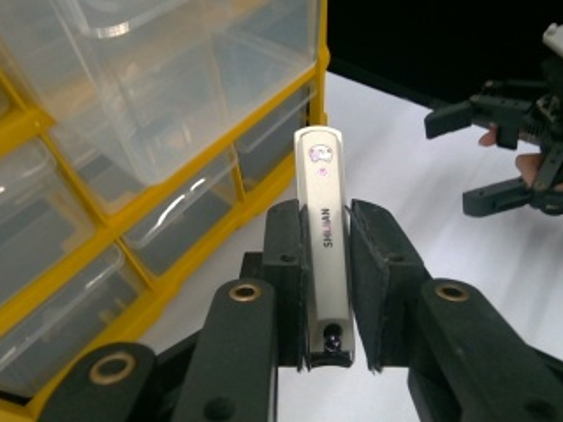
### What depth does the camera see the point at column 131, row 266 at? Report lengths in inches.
About 11.9 inches

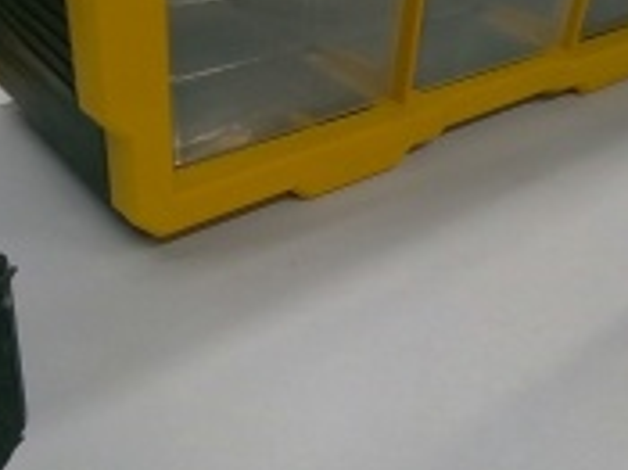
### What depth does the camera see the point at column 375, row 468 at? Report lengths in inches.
About 8.5 inches

